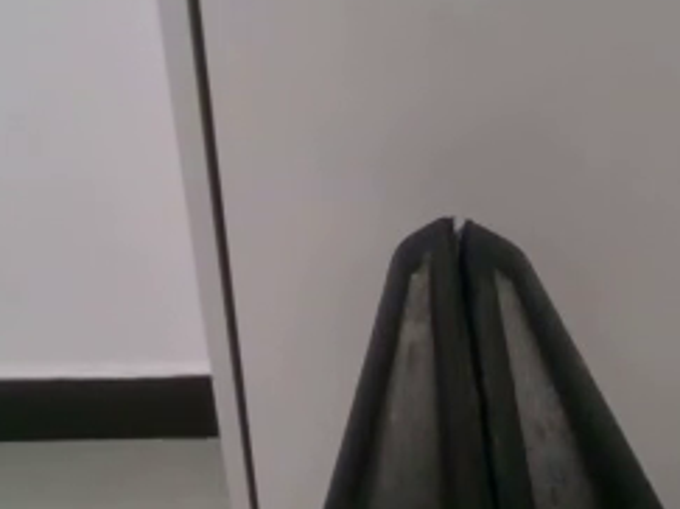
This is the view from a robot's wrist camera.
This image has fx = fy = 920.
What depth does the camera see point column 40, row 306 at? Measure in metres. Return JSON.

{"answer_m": 0.667}

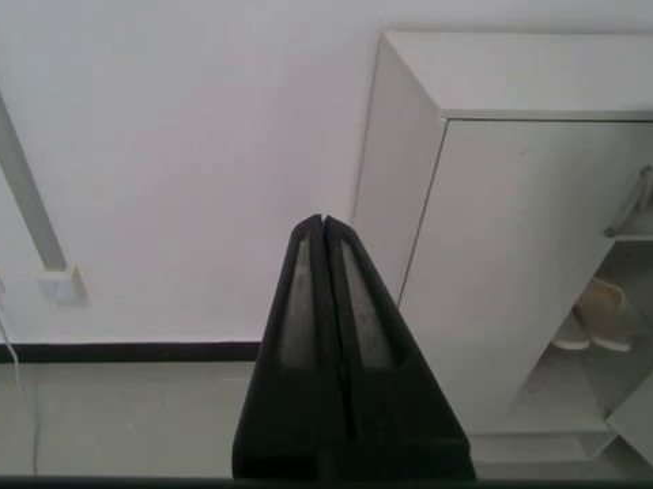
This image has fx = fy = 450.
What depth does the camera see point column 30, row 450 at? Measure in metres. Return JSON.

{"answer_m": 0.823}

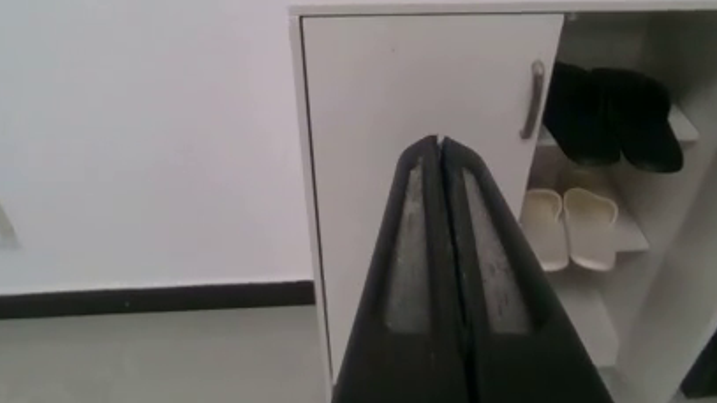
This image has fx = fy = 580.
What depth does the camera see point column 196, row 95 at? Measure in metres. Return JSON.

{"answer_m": 0.818}

